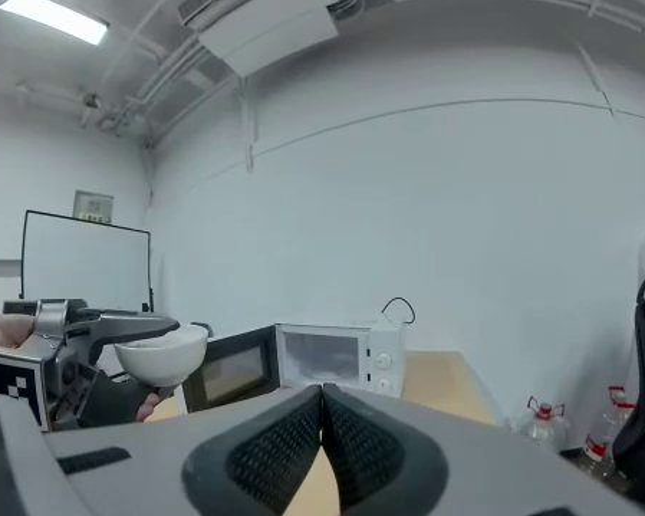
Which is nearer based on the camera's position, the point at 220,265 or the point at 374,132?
the point at 374,132

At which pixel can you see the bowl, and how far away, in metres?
(163, 355), 0.156 metres

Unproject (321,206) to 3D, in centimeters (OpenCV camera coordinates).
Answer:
(-0.9, -30.5, 126.5)

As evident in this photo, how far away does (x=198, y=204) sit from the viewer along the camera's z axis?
1741mm

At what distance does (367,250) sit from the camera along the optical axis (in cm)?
113.6

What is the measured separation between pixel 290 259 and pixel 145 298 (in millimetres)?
1525

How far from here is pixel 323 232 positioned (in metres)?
1.245

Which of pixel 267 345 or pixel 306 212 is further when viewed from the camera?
pixel 306 212

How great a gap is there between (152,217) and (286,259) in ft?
6.365

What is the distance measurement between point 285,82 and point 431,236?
63.58 inches

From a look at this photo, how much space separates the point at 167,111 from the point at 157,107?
12.1cm

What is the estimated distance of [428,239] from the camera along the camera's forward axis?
1016 millimetres

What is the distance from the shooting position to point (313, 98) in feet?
4.454

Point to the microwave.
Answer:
(333,355)

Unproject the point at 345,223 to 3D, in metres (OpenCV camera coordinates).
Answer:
(0.127, -0.193, 1.197)

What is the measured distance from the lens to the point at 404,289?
1.043 meters

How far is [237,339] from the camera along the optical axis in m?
0.566

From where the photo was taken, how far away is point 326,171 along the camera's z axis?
4.157ft

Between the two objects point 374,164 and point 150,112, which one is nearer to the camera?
point 374,164
